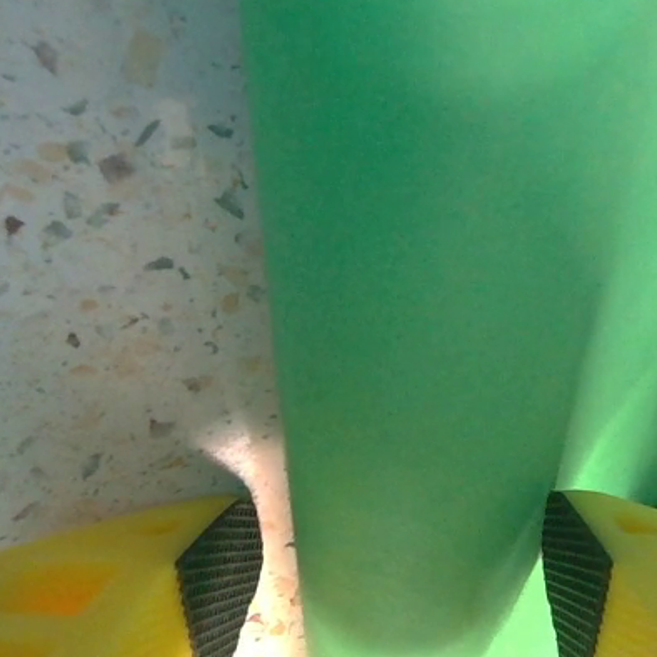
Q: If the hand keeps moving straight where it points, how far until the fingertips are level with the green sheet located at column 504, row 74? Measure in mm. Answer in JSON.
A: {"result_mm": 12}
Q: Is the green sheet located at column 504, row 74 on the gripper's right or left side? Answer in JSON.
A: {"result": "right"}
